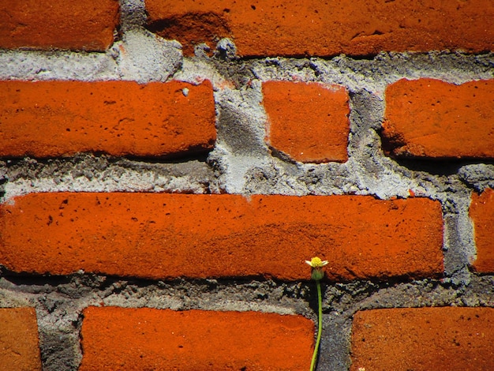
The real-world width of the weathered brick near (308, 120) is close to five centimetres.
